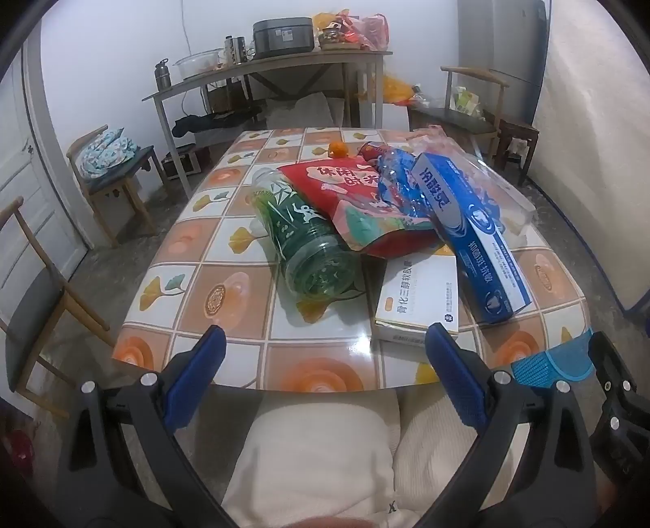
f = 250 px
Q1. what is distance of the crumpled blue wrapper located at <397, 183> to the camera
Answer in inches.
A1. 10.2 inches

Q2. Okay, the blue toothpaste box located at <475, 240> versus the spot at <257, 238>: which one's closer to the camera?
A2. the blue toothpaste box located at <475, 240>

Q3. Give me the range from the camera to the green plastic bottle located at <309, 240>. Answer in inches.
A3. 8.0 inches

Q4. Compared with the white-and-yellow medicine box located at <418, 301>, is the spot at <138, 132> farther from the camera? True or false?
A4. true

